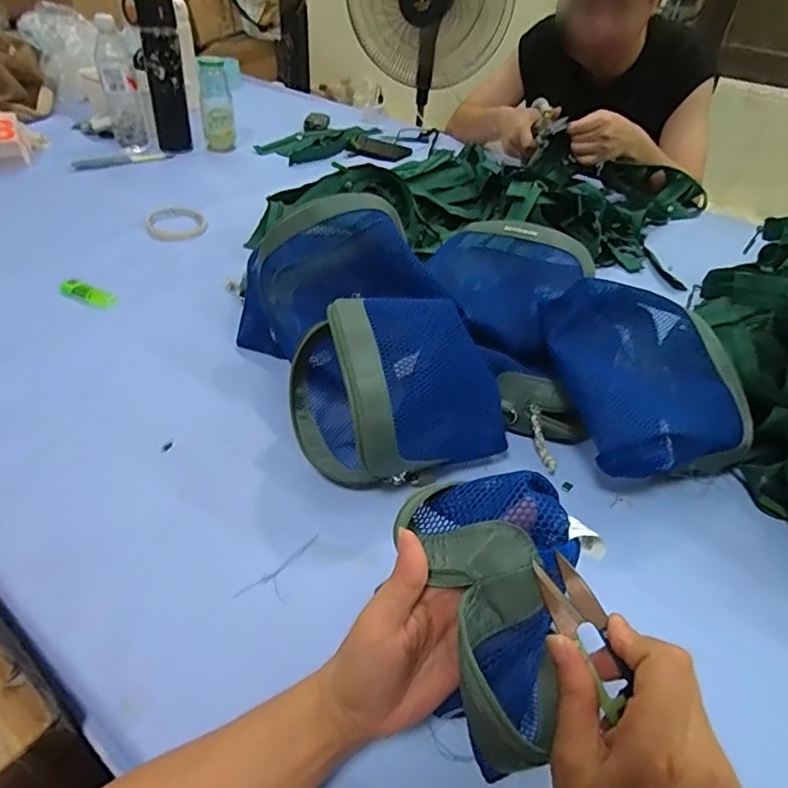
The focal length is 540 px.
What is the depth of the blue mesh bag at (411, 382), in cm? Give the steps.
Endpoints: (288, 393), (499, 393)
Actual span ≈ 18.9 cm
Span in pixels = 499 - 288 = 211 px
Depth = focal length × actual span / span in pixels = 540 × 18.9 / 211 = 48.4 cm
